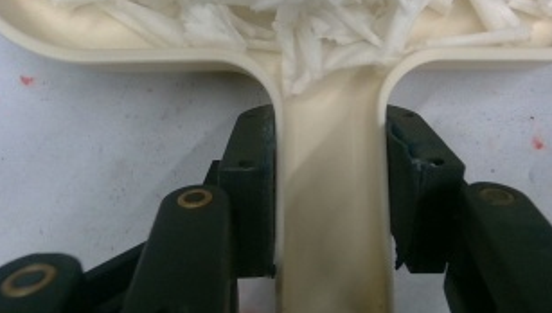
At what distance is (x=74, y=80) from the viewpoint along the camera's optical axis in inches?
4.49

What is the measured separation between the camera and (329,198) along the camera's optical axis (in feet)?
0.32

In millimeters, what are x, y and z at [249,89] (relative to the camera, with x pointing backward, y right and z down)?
(-103, -7, -18)

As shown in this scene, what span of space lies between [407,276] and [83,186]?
0.09 meters

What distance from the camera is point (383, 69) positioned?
9.7 centimetres

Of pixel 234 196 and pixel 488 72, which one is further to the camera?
pixel 488 72

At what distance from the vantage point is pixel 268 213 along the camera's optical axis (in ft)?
0.25

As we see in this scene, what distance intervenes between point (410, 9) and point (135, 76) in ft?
0.24

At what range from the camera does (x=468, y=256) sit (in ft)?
0.22

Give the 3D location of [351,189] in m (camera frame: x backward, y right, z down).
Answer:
(-0.098, 0.019, 0.008)

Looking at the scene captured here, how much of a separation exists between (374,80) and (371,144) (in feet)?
0.06

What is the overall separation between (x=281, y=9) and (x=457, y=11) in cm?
4.6

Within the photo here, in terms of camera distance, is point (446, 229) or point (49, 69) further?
point (49, 69)

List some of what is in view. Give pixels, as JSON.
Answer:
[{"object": "shallow cream scoop tray", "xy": [42, 33]}]

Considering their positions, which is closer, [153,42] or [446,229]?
[446,229]

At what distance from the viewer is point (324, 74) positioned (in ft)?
0.32

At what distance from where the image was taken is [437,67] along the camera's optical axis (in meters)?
0.10

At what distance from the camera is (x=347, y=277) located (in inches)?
3.74
